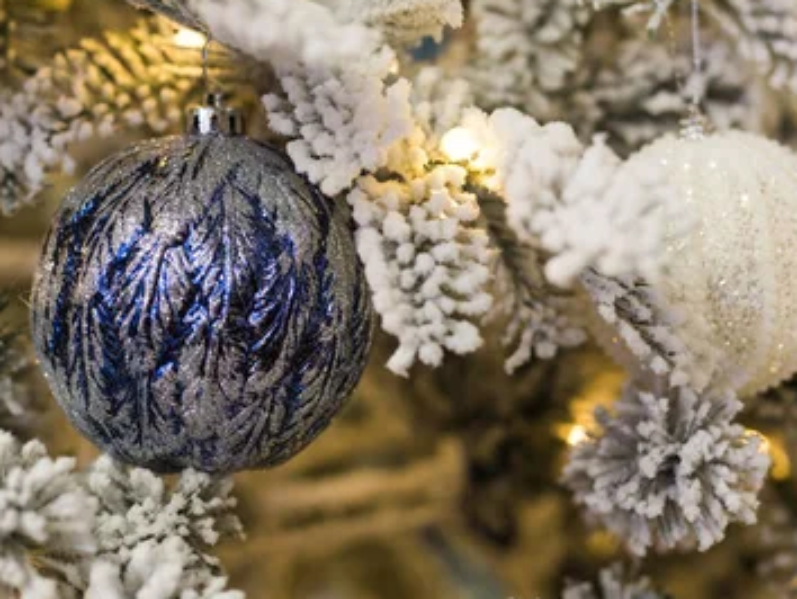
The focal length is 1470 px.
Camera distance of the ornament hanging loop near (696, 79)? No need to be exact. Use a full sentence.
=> In camera coordinates, the ornament hanging loop near (696, 79) has a depth of 44 cm.
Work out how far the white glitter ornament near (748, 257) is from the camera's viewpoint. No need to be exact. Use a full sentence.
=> The distance from the camera to the white glitter ornament near (748, 257) is 41 cm.
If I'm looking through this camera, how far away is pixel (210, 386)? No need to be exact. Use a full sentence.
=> Pixel (210, 386) appears at a camera distance of 38 cm.
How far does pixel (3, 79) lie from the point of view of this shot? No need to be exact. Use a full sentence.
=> Pixel (3, 79) has a depth from the camera of 44 cm.
